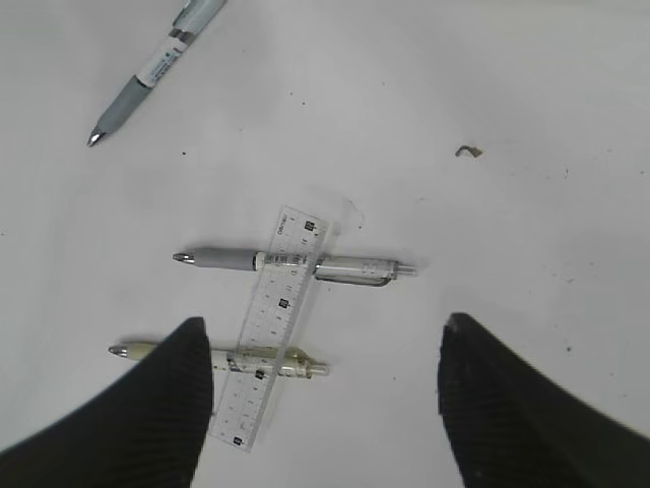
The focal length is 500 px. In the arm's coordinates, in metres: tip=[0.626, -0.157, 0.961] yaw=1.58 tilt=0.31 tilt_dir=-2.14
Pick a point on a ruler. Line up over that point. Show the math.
Ruler: at (299, 234)
Spot straight below the gripper: (394, 195)
Offset right in the image ≈ -0.055 m
Offset up in the image ≈ -0.025 m
Image right, in the arm's axes = (cos(yaw), sin(yaw)) = (cos(1.58), sin(1.58)) = (-0.009, 1.000)
Image up, in the arm's axes = (-sin(yaw), cos(yaw)) = (-1.000, -0.009)
Move = offset right × image right + offset up × image up = -0.055 × (-0.009, 1.000) + (-0.025) × (-1.000, -0.009) = (0.025, -0.055) m
New position = tip + move = (0.626, -0.157) + (0.025, -0.055) = (0.651, -0.212) m
Length of the move = √(0.025² + (-0.055)²) = 0.060 m
Lined up to begin with (within 0.02 m)? 0.060 ≥ 0.02, so no
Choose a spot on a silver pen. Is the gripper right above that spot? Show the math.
Silver pen: at (254, 361)
Spot straight below the gripper: (394, 195)
Offset right in the image ≈ -0.082 m
Offset up in the image ≈ -0.106 m
Image right, in the arm's axes = (cos(yaw), sin(yaw)) = (cos(1.58), sin(1.58)) = (-0.009, 1.000)
Image up, in the arm's axes = (-sin(yaw), cos(yaw)) = (-1.000, -0.009)
Move = offset right × image right + offset up × image up = -0.082 × (-0.009, 1.000) + (-0.106) × (-1.000, -0.009) = (0.107, -0.081) m
New position = tip + move = (0.626, -0.157) + (0.107, -0.081) = (0.733, -0.238) m
Length of the move = √(0.107² + (-0.081)²) = 0.134 m
Lined up (within 0.02 m)? 0.134 ≥ 0.02, so no
